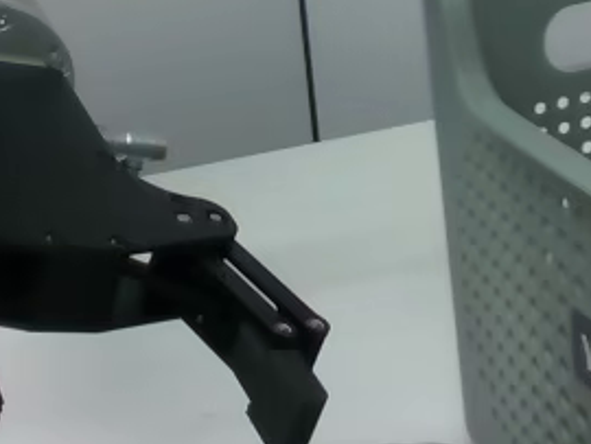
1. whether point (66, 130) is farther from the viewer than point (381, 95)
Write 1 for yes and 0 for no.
0
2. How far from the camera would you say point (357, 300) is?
0.642 meters
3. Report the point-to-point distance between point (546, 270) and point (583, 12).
0.598 meters
